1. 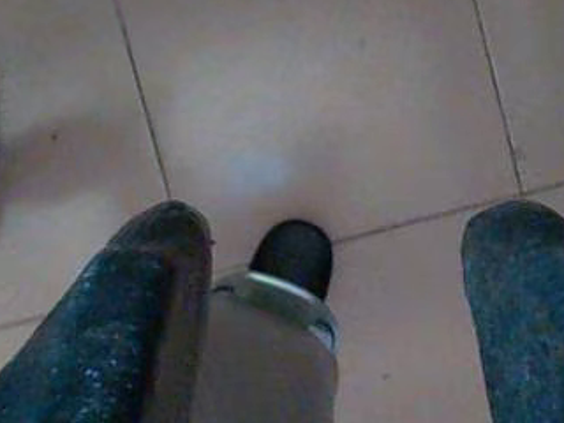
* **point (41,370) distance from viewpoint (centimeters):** 6.2
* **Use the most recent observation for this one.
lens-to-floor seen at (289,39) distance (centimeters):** 60.3
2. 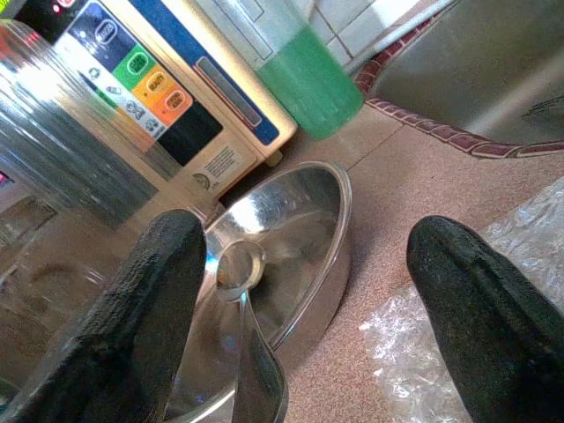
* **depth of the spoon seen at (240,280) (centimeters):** 21.5
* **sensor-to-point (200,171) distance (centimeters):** 32.5
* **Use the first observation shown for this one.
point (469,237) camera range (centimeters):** 10.0
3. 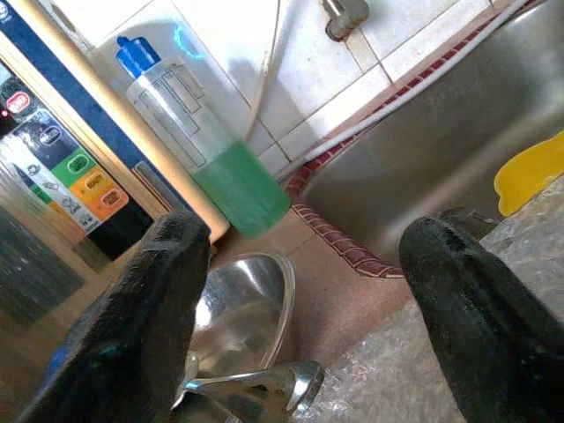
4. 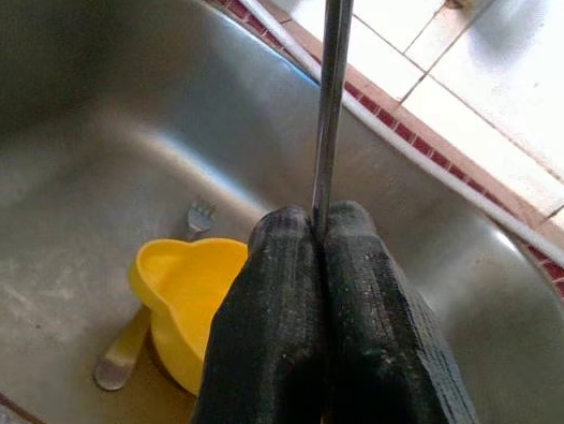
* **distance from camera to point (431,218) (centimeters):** 37.4
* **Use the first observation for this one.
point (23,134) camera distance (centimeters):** 62.4
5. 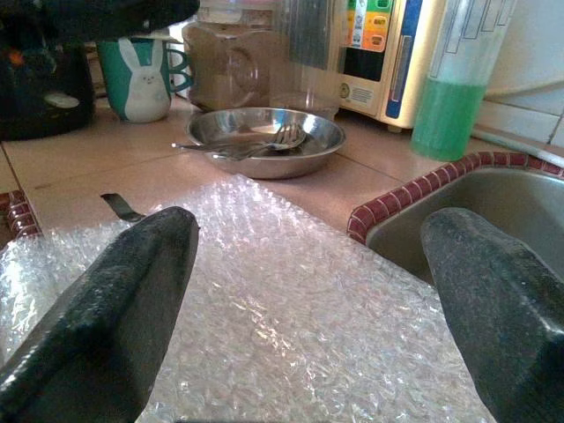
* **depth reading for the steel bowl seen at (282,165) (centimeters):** 31.2
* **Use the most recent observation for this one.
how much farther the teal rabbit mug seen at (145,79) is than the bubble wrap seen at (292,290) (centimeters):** 24.5
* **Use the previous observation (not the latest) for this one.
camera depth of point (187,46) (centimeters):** 34.6
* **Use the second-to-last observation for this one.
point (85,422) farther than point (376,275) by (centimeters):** 16.4
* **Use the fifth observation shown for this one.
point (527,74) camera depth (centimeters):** 45.8
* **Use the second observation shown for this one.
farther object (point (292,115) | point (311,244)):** point (292,115)
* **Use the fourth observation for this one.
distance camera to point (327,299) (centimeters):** 7.0
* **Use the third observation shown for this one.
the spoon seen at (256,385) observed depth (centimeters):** 12.9
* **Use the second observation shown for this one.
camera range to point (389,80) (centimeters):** 38.1
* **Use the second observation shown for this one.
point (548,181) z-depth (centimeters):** 12.5
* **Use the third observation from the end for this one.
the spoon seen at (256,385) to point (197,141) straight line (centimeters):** 23.3
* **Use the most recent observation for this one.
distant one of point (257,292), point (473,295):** point (257,292)
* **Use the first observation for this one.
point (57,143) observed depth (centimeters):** 62.5
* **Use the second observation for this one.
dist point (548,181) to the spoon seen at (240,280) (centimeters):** 16.0
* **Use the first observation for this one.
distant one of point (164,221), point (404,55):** point (404,55)
